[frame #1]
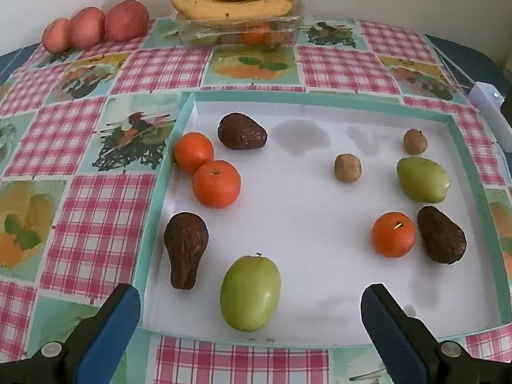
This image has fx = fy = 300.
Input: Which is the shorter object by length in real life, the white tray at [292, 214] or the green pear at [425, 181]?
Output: The green pear.
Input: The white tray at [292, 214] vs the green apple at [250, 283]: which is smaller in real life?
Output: The green apple.
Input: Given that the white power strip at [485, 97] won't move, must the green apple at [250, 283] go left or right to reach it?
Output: Right.
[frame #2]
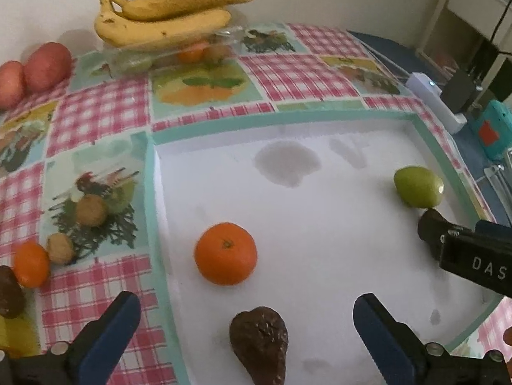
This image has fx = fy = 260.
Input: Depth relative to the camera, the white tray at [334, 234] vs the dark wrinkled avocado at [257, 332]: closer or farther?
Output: Farther.
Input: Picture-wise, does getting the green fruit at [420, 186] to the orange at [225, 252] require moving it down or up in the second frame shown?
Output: Down.
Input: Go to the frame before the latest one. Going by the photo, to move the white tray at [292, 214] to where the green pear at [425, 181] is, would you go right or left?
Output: Right.
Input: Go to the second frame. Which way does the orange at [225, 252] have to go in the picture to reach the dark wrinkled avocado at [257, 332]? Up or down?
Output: Down.
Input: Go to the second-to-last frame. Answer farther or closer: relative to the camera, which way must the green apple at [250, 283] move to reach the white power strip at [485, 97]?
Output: Farther.
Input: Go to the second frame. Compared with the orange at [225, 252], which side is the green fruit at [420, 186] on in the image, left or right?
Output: Right.
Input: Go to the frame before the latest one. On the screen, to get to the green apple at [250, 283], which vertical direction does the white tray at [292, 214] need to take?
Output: Down.
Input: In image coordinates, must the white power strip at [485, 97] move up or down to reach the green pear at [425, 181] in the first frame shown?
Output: Down.
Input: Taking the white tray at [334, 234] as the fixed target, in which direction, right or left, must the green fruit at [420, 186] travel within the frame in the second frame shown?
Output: Left.
